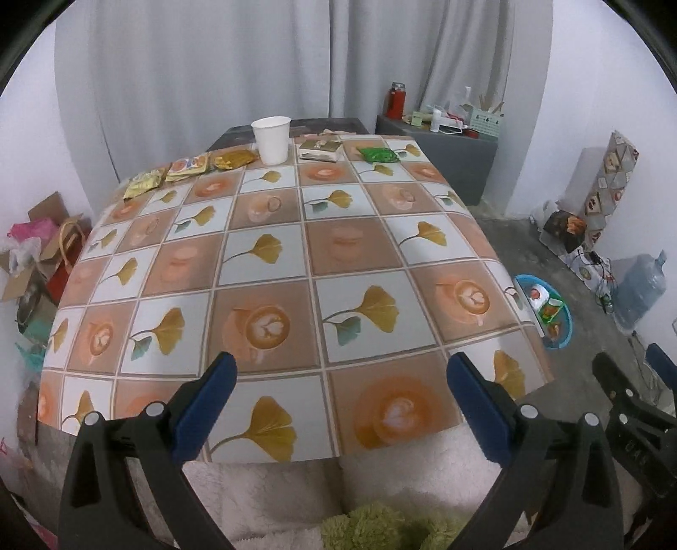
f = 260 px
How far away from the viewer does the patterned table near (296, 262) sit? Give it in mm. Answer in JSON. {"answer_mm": 270}
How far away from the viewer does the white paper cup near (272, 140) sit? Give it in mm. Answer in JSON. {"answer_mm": 404}
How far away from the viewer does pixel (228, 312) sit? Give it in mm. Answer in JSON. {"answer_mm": 227}
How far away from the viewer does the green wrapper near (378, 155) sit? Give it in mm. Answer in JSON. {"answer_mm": 441}
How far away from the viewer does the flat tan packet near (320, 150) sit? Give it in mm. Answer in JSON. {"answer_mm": 438}
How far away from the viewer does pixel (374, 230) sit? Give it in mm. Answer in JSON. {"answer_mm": 311}
